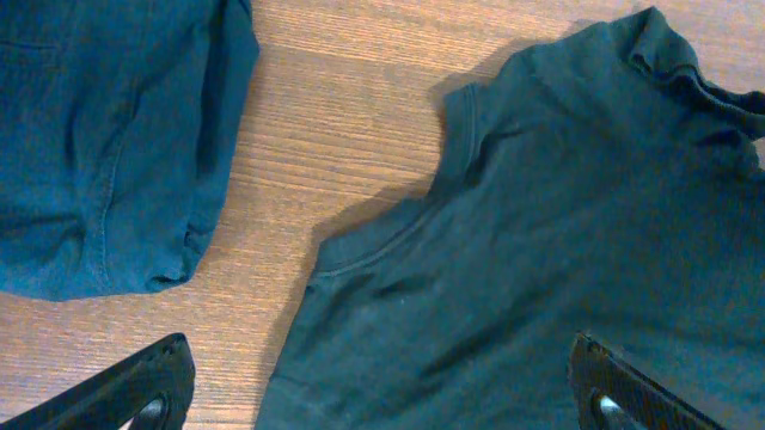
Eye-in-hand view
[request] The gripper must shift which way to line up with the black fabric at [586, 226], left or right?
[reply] right
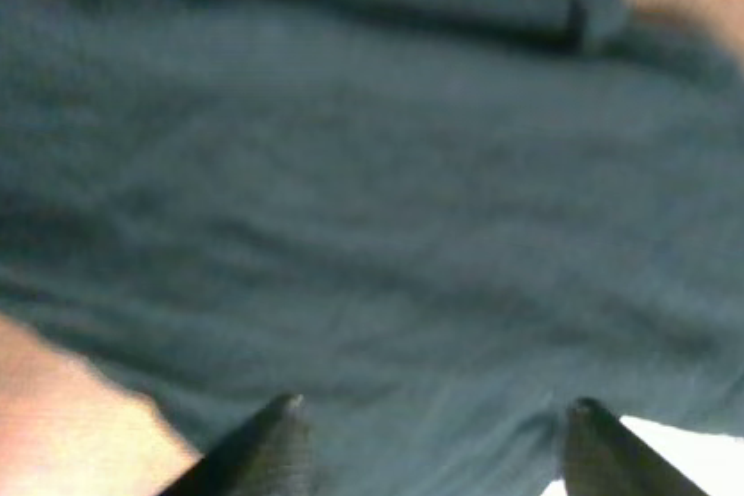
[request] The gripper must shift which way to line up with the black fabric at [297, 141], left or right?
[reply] left
